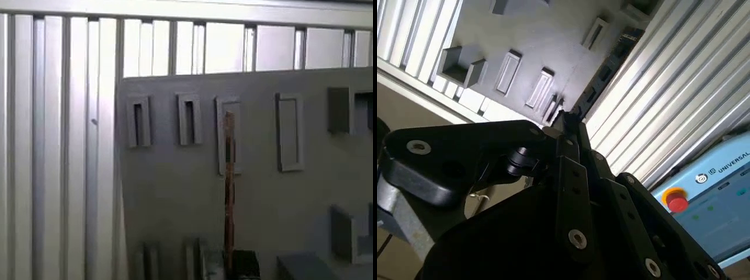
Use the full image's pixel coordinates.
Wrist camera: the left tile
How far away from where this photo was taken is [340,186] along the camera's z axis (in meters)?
0.339

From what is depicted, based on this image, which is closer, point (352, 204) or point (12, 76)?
point (12, 76)

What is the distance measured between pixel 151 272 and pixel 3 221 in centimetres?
11.9

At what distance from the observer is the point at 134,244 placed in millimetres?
330

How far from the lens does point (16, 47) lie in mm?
318

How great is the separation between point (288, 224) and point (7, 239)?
0.216 meters

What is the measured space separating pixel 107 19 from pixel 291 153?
169 millimetres

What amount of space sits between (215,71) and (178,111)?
0.141 feet

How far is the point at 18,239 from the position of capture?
1.086 feet

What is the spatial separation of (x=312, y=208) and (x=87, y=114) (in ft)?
0.615

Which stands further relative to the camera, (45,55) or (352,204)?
(352,204)

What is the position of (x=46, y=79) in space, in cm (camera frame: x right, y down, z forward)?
(-10.4, -4.5, 32.2)

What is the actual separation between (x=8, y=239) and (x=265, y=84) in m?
0.228

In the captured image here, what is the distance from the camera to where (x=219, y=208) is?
33.3 cm

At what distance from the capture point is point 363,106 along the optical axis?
1.095ft

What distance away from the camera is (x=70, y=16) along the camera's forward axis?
32.0 cm

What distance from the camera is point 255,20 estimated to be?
32.8 cm

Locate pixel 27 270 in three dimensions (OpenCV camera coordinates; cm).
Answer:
(-12.1, 10.0, 33.3)

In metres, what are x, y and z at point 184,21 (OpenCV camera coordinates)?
(-0.002, -0.089, 0.326)

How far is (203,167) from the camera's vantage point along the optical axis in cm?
32.8
